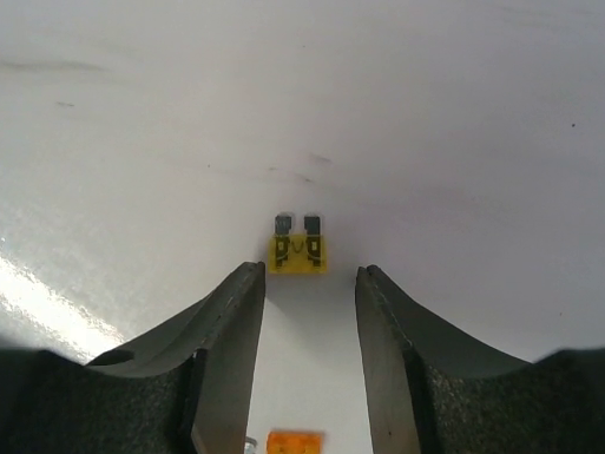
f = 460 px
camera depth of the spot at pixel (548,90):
14 centimetres
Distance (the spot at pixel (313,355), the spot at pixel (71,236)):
9 centimetres
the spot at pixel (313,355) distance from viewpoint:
16 centimetres
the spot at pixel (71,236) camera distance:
15 centimetres
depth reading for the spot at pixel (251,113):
14 centimetres
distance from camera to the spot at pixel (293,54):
14 centimetres
